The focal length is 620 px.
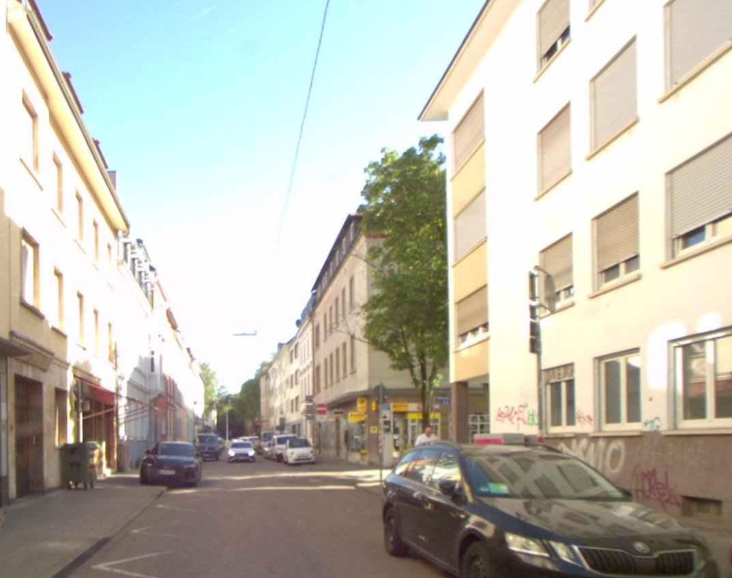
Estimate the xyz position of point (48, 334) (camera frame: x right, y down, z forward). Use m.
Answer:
(-8.09, 0.97, 14.76)

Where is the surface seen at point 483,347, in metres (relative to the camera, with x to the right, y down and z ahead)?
(2.98, 1.69, 18.25)

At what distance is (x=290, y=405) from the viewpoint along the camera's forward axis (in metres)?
73.6

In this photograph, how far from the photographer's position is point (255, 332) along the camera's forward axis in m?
33.5

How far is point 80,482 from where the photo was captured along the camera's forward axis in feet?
49.6

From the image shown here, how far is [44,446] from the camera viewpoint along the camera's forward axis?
13.9m

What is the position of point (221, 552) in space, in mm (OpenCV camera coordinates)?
(-1972, 3605, 7962)

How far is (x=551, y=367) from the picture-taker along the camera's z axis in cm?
1457

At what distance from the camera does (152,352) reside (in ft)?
115

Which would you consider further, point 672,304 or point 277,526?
point 672,304

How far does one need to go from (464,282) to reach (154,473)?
35.6ft

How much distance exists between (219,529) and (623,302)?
808 cm

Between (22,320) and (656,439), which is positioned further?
(22,320)

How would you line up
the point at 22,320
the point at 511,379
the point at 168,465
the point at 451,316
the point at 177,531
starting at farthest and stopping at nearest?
the point at 451,316 > the point at 168,465 > the point at 511,379 > the point at 22,320 > the point at 177,531

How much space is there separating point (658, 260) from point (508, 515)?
7356 millimetres

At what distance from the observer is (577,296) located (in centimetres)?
1389

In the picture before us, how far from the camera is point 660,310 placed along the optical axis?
11471 millimetres

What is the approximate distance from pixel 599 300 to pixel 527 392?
3.32m

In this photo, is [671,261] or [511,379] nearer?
[671,261]

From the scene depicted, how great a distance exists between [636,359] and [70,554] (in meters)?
9.98

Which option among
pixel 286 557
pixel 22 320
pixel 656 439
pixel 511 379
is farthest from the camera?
pixel 511 379

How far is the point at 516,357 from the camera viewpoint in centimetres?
1631

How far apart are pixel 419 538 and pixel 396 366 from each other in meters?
22.8
